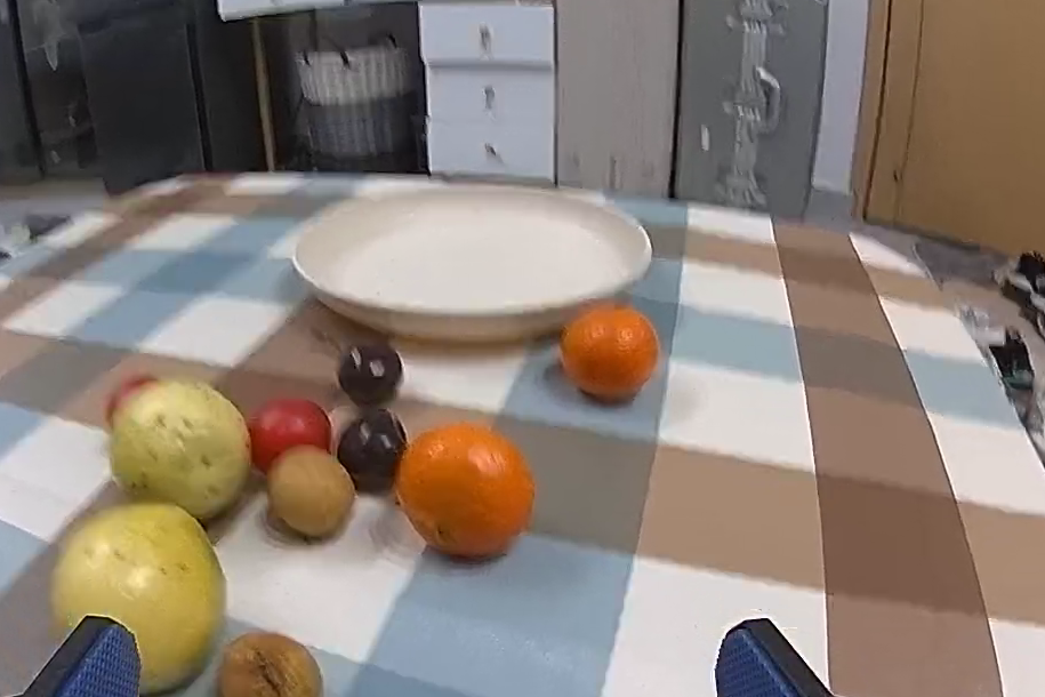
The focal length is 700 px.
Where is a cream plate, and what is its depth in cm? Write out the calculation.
Location: (481, 261)
Edges: (294, 262), (649, 262)
Span in pixels = 649 - 294 = 355 px
Real span ≈ 21.1 cm
Depth = focal length * real span / span in pixels = 700 * 21.1 / 355 = 41.6 cm
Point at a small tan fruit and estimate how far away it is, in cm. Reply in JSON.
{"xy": [271, 685], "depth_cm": 17.4}
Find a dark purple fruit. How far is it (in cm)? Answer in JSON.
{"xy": [372, 441], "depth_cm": 26.2}
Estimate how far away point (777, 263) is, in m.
0.444
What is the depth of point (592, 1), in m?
1.550
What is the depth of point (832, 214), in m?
2.024
